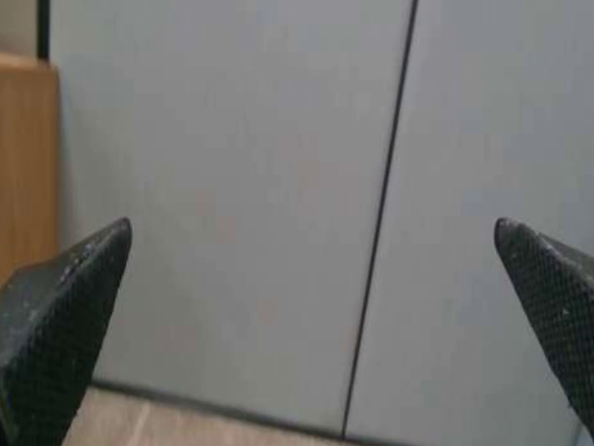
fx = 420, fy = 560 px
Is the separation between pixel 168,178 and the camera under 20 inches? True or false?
False.

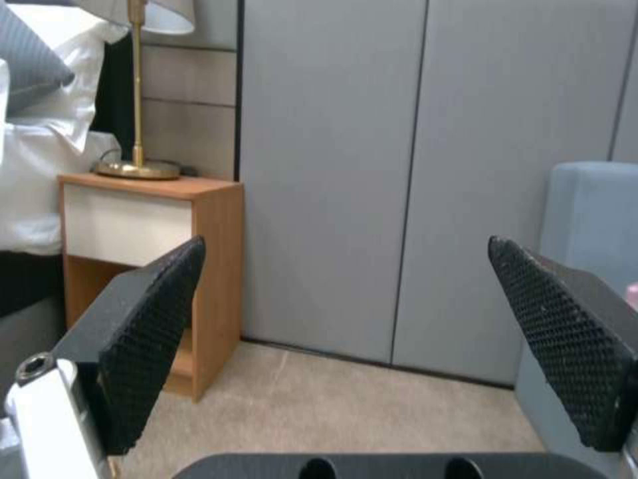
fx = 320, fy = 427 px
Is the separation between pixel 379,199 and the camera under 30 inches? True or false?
False.

